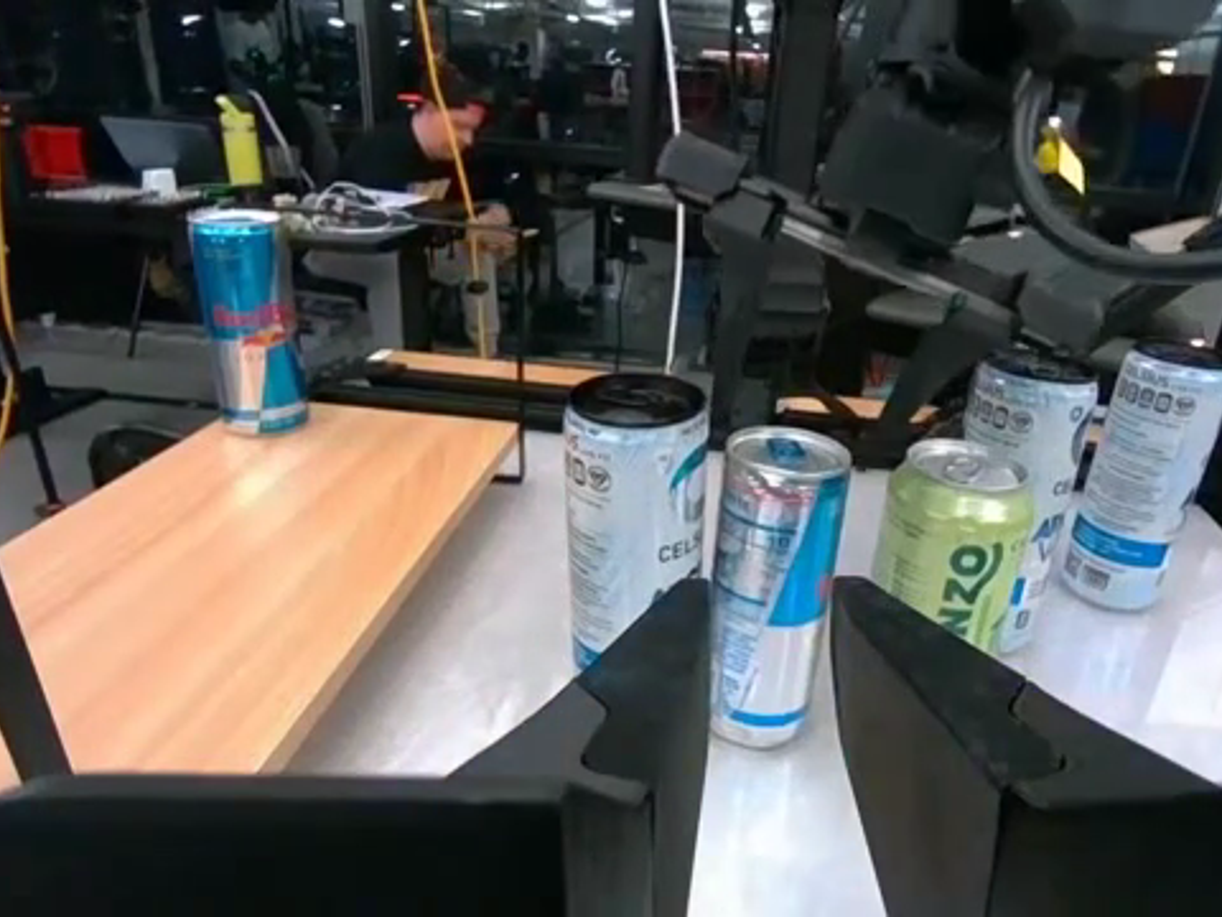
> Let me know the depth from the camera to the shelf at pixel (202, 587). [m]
0.368m.
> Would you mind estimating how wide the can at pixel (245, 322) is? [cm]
5.1cm.
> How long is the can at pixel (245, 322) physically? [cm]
13.8cm.
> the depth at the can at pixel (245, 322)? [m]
0.501m.
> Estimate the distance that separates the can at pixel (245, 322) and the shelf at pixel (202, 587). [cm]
20.2cm.
